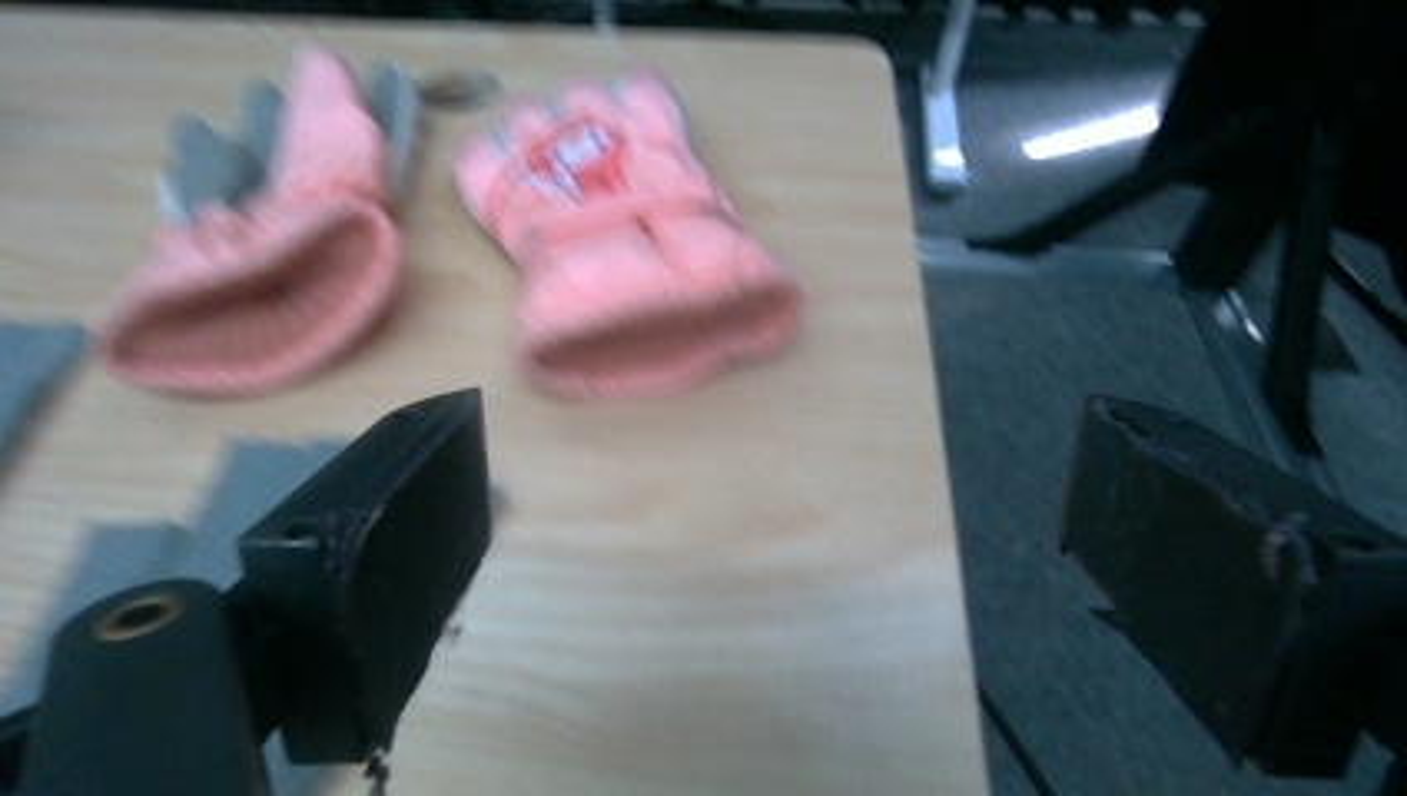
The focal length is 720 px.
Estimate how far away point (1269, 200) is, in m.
1.044
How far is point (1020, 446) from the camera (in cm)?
98.7
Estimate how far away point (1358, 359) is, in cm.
108.5
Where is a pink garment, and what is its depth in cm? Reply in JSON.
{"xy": [260, 290], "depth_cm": 24.8}
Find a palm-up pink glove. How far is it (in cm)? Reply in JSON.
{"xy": [662, 300], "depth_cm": 22.8}
